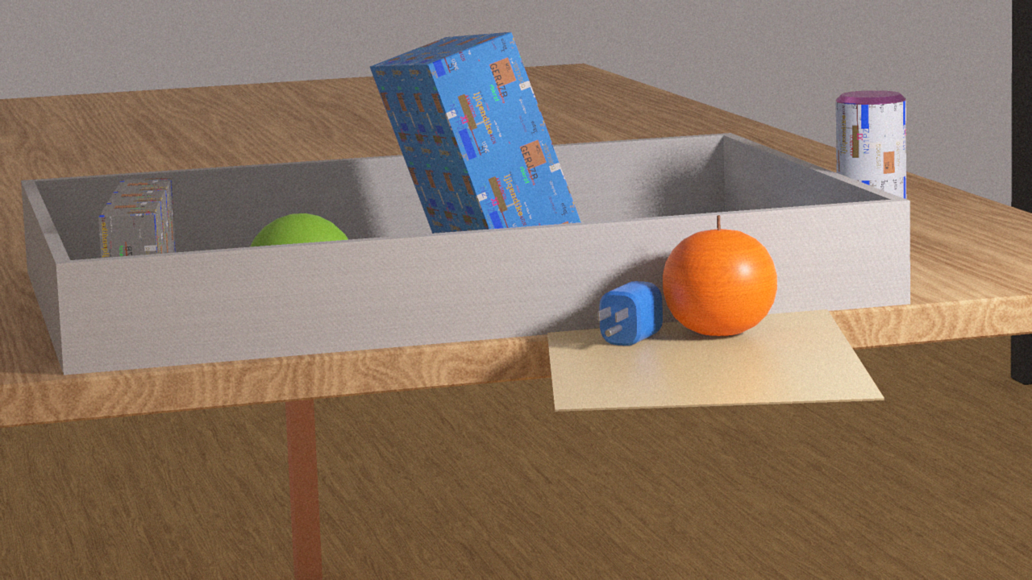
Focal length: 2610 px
Where along the depth axis is the point at (x=494, y=551), counting from the camera in feet?
13.3
Tell me the distance from the viewpoint to the charger at (x=630, y=313). In feet, please.
5.7
What distance is the box at (x=474, y=135) from the camera at in feet?
6.0
For the point at (x=730, y=286) and the point at (x=57, y=471), which is farther from the camera?
point at (x=57, y=471)
Which is nearer in depth, the point at (x=685, y=208) or the point at (x=879, y=277)?
point at (x=879, y=277)
